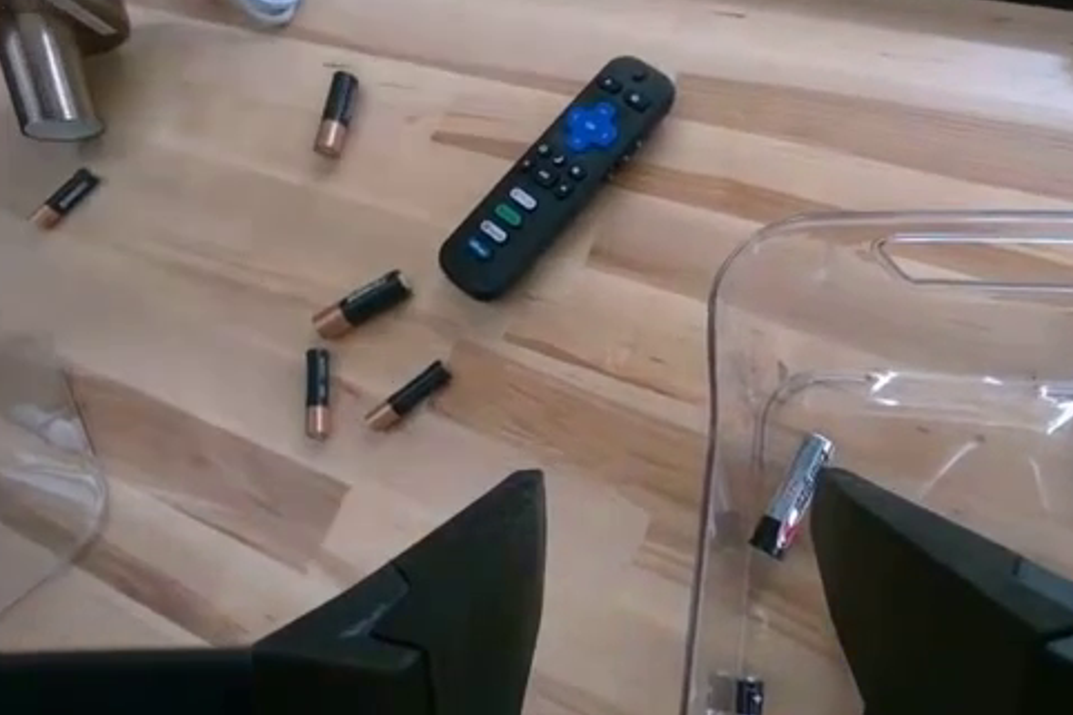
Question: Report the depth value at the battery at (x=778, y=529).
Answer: 27.8 cm

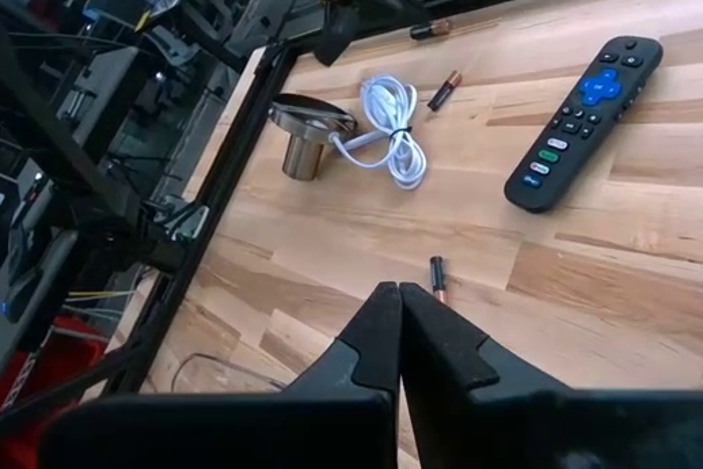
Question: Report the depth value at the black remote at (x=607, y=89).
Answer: 30.0 cm

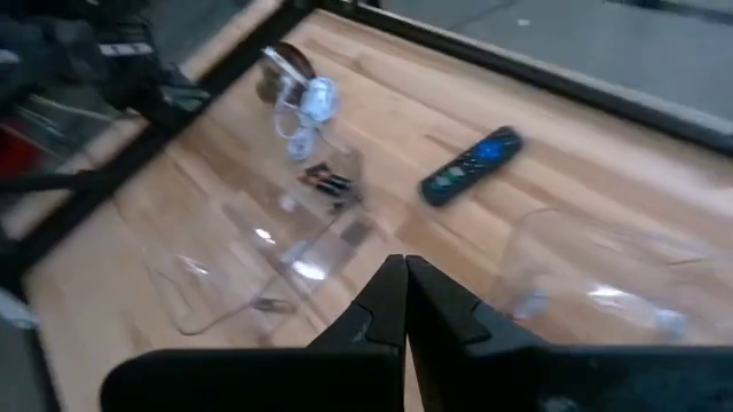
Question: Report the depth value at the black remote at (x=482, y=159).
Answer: 44.8 cm

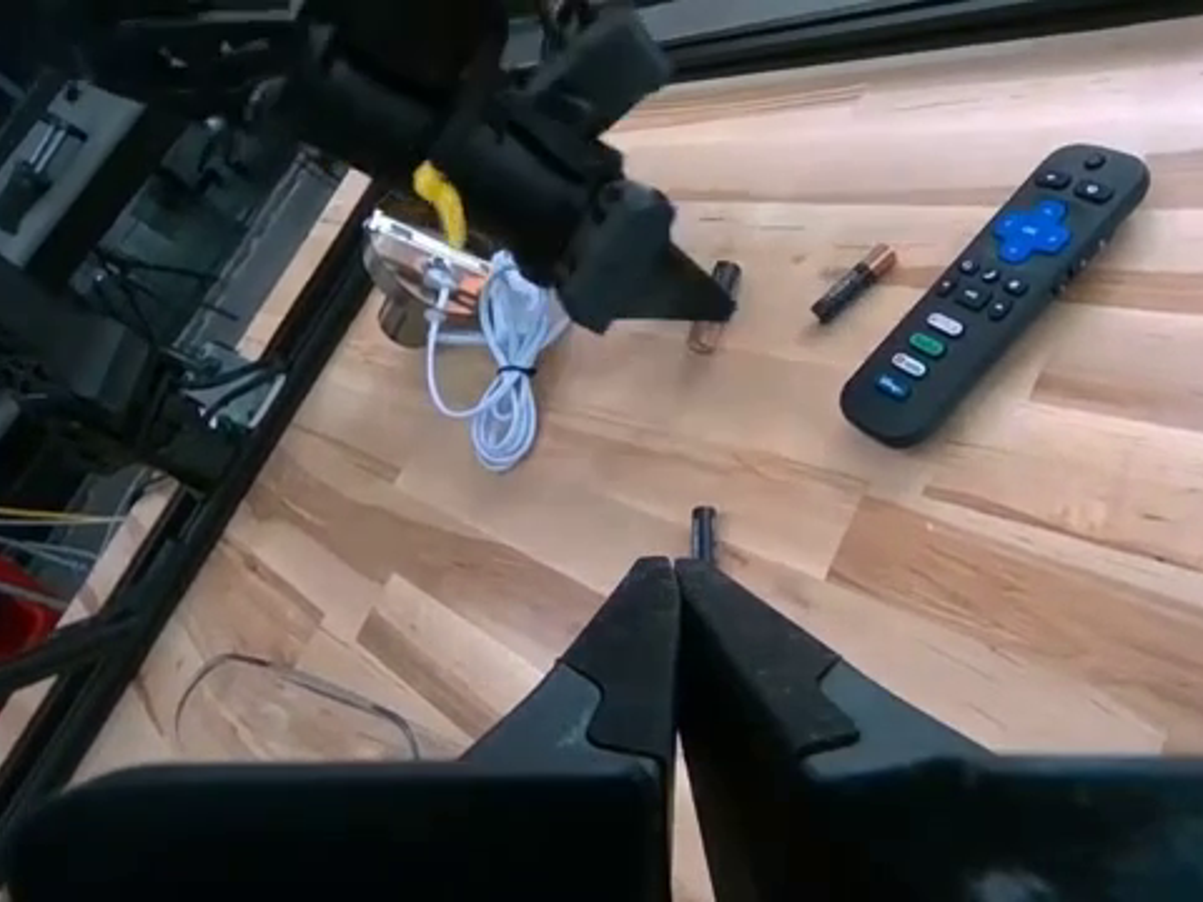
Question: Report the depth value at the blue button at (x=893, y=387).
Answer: 31.3 cm

